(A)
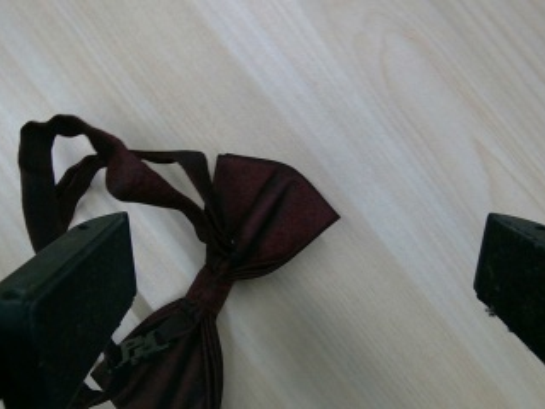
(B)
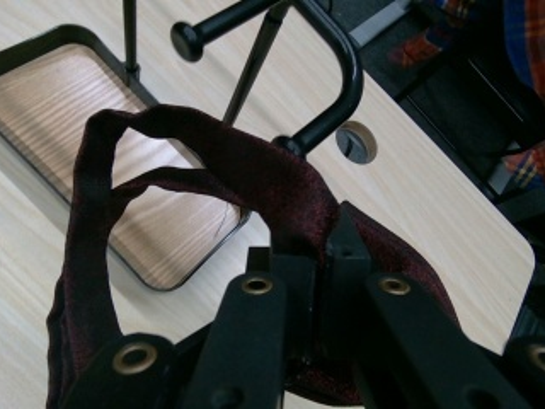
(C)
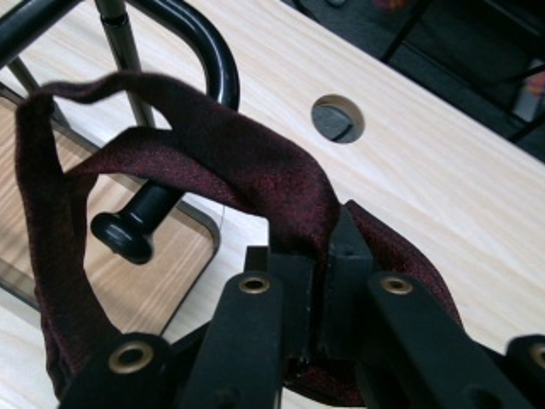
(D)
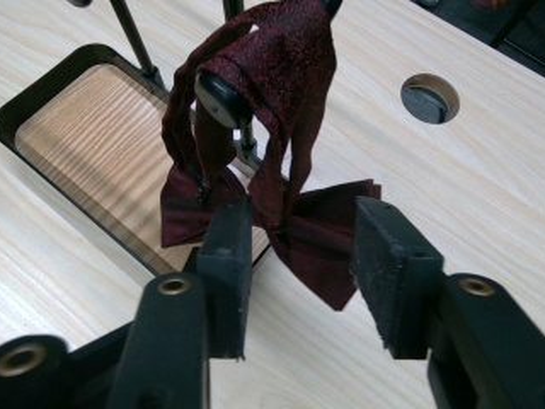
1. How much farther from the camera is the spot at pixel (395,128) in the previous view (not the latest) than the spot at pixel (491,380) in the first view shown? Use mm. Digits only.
163
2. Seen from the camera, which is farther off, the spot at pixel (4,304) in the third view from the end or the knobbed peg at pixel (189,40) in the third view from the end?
spot at pixel (4,304) in the third view from the end
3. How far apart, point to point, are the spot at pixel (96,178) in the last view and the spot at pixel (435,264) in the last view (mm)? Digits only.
241
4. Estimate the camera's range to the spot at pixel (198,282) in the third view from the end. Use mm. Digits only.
281
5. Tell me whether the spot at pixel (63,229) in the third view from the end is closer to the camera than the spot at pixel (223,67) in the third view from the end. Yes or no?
Yes
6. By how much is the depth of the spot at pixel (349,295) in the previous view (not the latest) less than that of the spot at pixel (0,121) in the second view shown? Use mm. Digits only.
179
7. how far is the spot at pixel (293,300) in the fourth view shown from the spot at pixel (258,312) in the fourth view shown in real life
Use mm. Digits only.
25
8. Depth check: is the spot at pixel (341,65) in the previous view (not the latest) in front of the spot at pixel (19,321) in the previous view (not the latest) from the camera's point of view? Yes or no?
No
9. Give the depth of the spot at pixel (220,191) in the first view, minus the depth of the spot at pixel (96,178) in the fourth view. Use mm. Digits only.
-97
